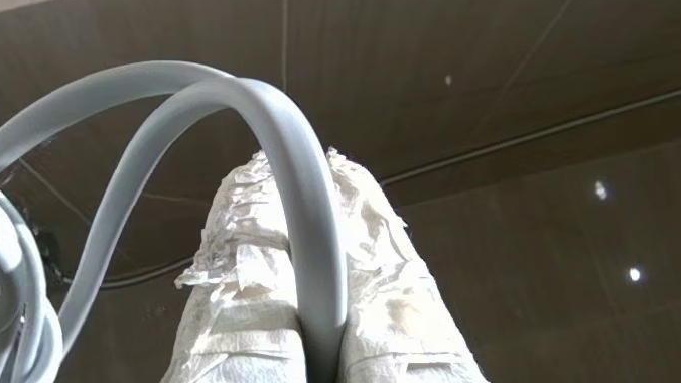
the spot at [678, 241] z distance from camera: 1.367 m
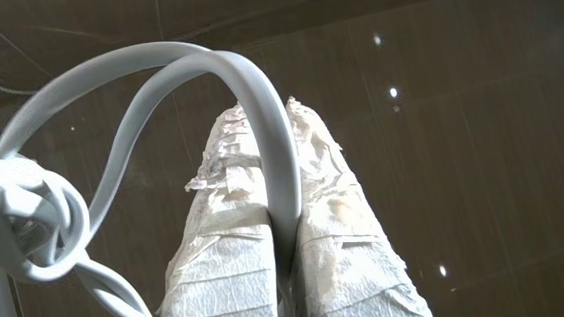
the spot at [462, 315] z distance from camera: 1.390 m
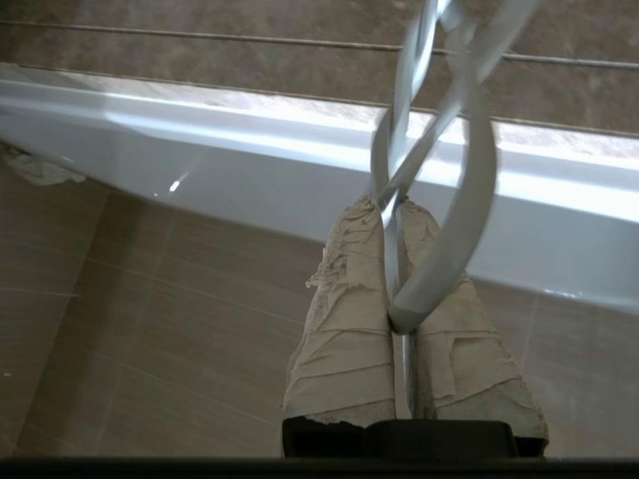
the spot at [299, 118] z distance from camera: 0.450 m
